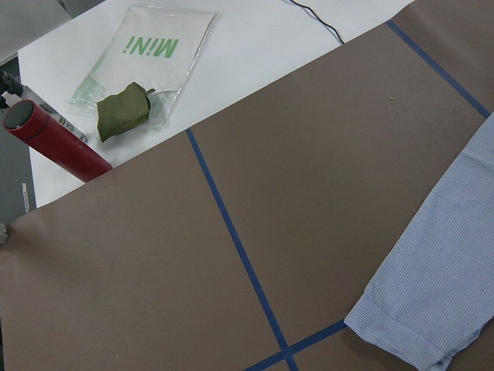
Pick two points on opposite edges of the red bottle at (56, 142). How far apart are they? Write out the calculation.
Real span ~ 6.1 cm
Edge pixels: (45, 156), (67, 129)
Apparent span = sqrt((67 - 45)**2 + (156 - 129)**2) = 35 px
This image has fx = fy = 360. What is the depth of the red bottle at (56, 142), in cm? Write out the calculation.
Depth = focal length * real span / apparent span = 360 * 6.1 / 35 = 62.7 cm
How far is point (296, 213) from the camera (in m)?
0.523
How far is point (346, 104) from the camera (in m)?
0.580
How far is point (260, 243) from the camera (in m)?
0.518
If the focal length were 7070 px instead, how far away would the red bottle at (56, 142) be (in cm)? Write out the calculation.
Depth = focal length * real span / apparent span = 7070 * 6.1 / 35 = 1232.2 cm
